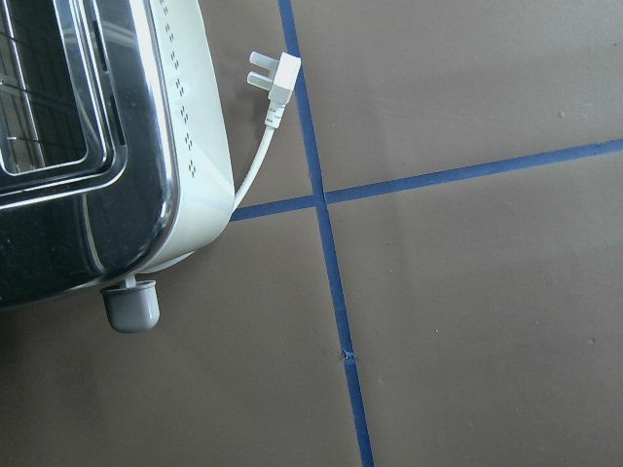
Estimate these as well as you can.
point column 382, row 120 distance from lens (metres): 0.37
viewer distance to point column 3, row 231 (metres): 0.19
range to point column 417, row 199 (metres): 0.37
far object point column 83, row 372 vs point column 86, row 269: point column 83, row 372
